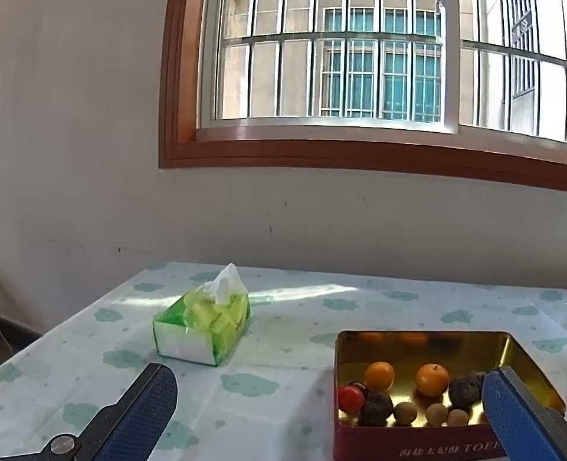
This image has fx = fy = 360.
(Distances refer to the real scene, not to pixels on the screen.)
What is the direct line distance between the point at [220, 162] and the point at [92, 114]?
50.9 centimetres.
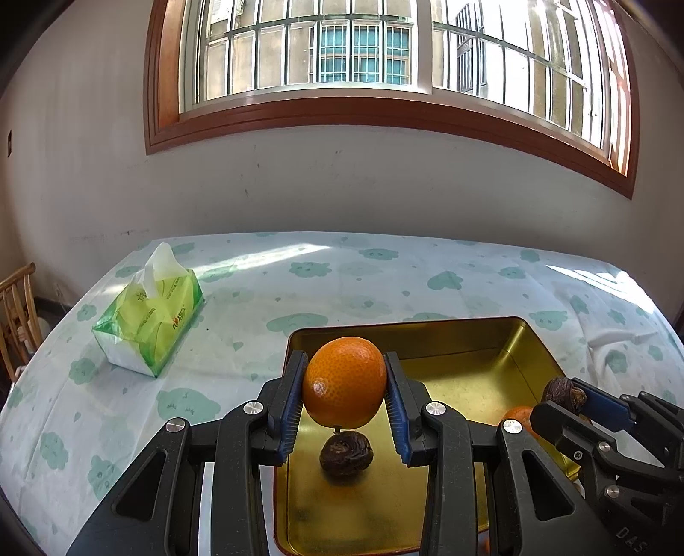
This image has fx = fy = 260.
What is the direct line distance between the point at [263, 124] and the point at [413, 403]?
61.9 centimetres.
